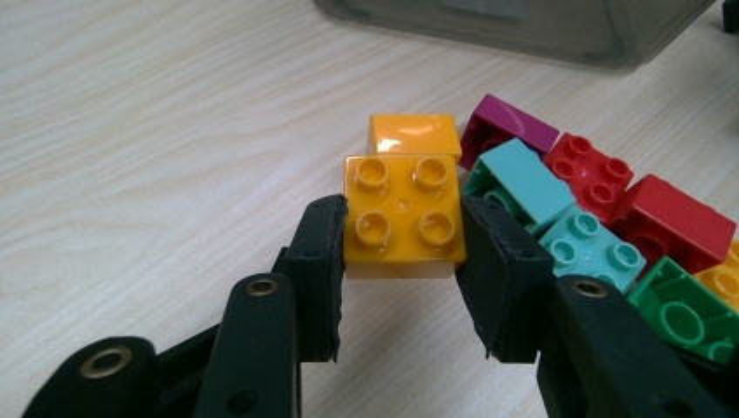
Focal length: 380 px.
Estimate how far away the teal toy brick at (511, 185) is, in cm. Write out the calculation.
Physical size: about 3.3 cm
Edges: (481, 155), (550, 223)
Size in pixels = sqrt((550 - 481)^2 + (223 - 155)^2) = 97 px
Depth = focal length * physical size / size in pixels = 380 * 3.3 / 97 = 12.9 cm
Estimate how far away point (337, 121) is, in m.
0.179
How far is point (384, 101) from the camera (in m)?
0.187
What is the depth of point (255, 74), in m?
0.190
